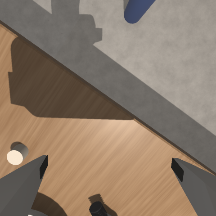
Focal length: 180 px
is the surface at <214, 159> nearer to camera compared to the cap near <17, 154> No
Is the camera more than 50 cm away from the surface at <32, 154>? No
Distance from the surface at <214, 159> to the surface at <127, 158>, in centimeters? Somewhere around 114.7 cm.
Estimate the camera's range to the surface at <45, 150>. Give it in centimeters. It's roughly 20.9 cm from the lens.
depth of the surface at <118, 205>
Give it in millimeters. The depth is 229 mm.
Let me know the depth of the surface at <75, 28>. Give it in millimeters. About 941 mm.
